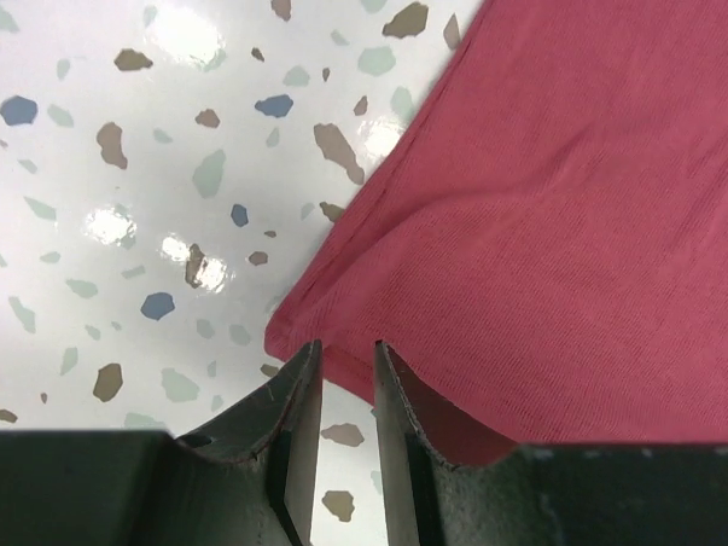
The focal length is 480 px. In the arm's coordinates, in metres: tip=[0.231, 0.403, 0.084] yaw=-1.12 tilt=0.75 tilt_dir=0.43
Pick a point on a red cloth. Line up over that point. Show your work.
Red cloth: pixel (533, 248)
Where the gripper would land: (346, 316)
Gap right in the picture ≈ 0.085 m
Gap up in the picture ≈ 0.032 m
Picture right, in the arm's axes = (cos(yaw), sin(yaw)) = (cos(-1.12), sin(-1.12)) = (0.436, -0.900)
Picture up, in the arm's axes = (-sin(yaw), cos(yaw)) = (0.900, 0.436)
Move = gap right * picture right + gap up * picture up = 0.085 * (0.436, -0.900) + 0.032 * (0.900, 0.436) = (0.066, -0.063) m
Target = tip + move = (0.231, 0.403) + (0.066, -0.063) = (0.297, 0.340) m
Length of the move = sqrt(0.066^2 + (-0.063)^2) = 0.091 m
Lined up before the move (within 0.02 m)? 0.091 >= 0.02, so no
